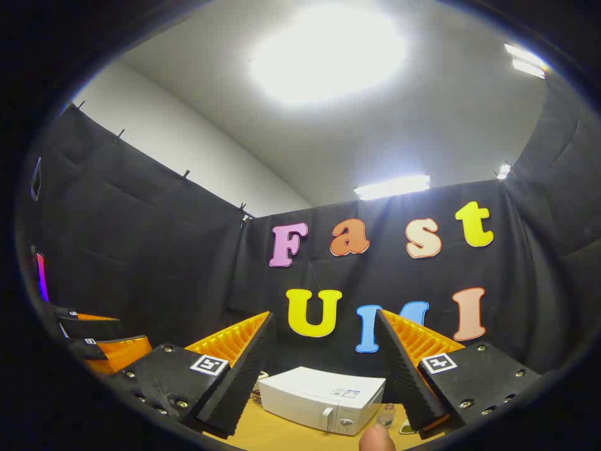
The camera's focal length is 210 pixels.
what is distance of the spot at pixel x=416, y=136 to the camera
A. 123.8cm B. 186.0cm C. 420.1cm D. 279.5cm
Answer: B
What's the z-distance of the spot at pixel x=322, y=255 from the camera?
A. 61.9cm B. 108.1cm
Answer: B
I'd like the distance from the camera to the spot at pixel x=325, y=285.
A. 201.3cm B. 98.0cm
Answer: B
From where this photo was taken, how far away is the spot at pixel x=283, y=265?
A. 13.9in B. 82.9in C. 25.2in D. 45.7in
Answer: D
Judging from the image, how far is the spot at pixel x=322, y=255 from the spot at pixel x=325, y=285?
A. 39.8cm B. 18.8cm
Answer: B
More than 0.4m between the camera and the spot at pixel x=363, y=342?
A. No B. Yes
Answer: B
